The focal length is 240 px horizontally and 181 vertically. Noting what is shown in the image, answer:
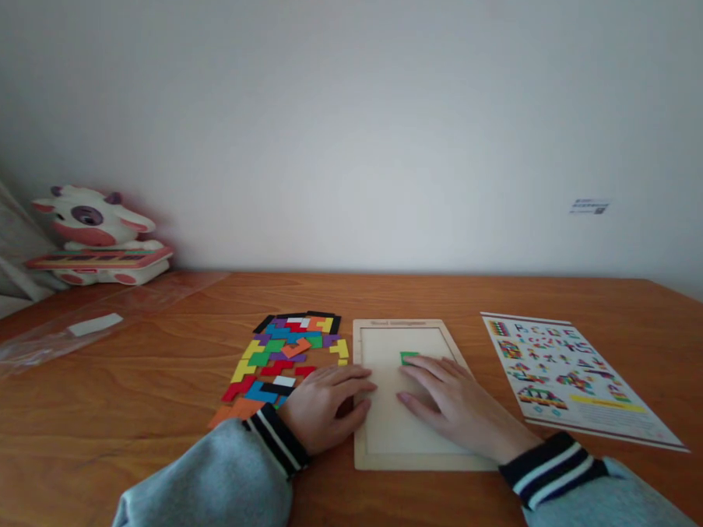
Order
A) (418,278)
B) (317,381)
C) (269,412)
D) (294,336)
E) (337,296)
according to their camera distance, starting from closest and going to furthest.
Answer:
(269,412), (317,381), (294,336), (337,296), (418,278)

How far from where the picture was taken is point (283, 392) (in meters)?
0.352

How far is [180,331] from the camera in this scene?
0.471 metres

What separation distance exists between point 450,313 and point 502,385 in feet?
0.593

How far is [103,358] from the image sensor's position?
16.47 inches

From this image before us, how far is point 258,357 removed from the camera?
40.8cm

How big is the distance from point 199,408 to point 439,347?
0.375m

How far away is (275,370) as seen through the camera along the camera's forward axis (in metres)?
0.387

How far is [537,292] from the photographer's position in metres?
0.570

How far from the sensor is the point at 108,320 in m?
0.507

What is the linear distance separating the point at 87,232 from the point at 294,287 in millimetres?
513

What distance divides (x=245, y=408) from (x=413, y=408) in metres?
0.222

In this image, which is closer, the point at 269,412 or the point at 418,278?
the point at 269,412

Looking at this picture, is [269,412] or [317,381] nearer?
[269,412]

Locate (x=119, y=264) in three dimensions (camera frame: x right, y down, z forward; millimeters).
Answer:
(-548, 2, 568)

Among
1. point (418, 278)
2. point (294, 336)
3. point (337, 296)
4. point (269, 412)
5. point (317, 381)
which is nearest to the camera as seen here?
point (269, 412)

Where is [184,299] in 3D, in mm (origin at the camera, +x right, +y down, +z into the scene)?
(-395, 112, 571)

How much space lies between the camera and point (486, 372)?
0.380 meters

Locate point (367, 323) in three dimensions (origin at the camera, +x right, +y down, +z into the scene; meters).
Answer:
(0.031, 0.155, 0.479)

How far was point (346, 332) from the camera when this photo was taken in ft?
1.504

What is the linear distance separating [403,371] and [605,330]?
0.421m

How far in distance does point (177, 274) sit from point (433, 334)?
28.69 inches
